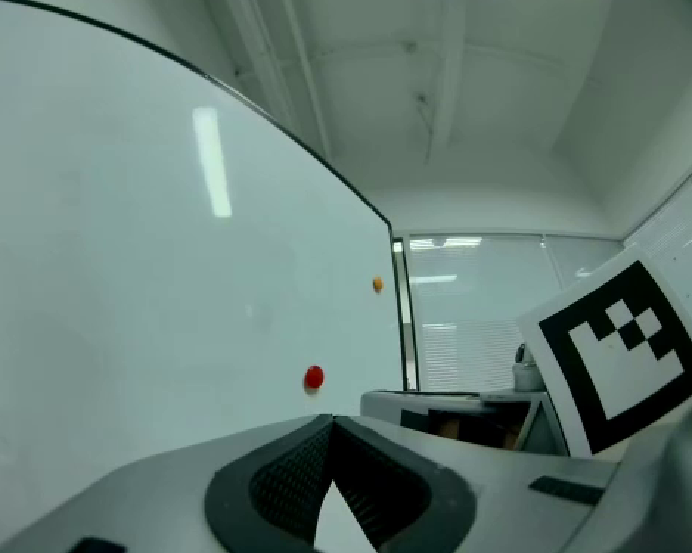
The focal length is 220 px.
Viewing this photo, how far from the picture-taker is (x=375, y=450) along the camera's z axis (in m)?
0.066

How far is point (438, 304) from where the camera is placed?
1.592 meters

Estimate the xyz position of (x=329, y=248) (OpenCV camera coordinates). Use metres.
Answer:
(-0.028, -0.049, 0.389)

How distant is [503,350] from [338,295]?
162.8 centimetres

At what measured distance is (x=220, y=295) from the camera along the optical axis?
0.682 ft

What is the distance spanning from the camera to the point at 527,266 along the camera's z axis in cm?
161.2

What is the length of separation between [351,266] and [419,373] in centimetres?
124.2

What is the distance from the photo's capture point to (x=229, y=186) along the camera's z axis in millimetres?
258

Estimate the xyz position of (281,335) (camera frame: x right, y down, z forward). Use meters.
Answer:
(-0.078, 0.070, 0.252)

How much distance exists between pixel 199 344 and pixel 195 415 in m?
0.065

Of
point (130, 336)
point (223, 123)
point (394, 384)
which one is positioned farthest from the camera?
point (394, 384)

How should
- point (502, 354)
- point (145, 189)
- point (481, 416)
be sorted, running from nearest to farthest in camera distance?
1. point (481, 416)
2. point (145, 189)
3. point (502, 354)

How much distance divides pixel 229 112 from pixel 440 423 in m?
0.457

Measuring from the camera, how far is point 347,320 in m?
0.366

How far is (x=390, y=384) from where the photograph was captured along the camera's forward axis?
1.357ft

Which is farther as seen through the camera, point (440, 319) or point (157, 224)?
point (440, 319)

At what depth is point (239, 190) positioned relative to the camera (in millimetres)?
270

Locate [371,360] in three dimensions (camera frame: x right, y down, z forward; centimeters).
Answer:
(4.7, 15.2, 38.4)

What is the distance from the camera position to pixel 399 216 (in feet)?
6.383

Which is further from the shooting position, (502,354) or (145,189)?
(502,354)

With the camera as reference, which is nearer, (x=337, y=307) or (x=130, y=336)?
(x=130, y=336)

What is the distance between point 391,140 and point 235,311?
2.624 meters

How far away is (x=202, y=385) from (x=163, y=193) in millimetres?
198
